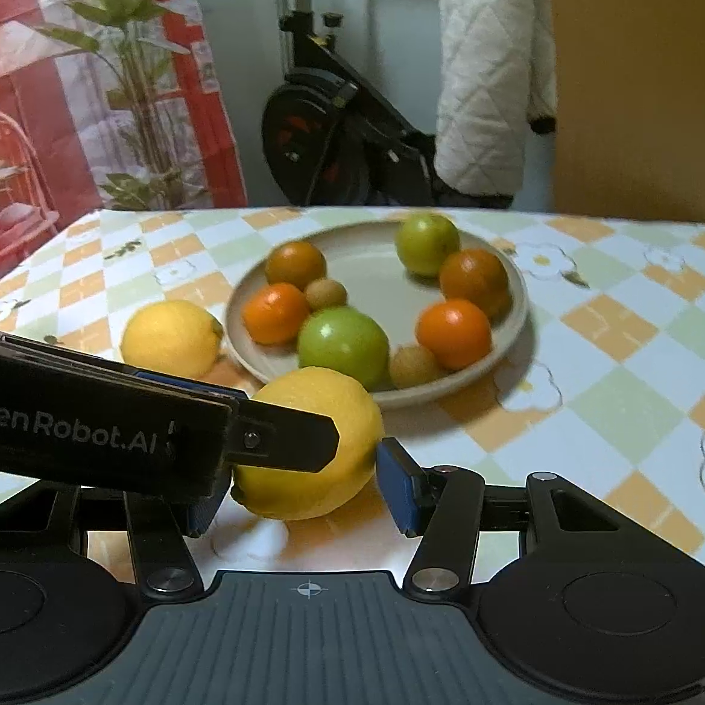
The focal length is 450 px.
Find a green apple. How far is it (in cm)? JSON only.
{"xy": [346, 341], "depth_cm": 22.5}
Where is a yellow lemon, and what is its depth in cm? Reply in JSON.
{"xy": [175, 338], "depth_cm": 25.2}
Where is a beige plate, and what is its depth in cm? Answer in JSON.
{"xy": [359, 251], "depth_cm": 35.3}
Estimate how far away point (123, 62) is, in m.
0.835
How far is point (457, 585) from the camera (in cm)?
5.4
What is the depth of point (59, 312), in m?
0.404
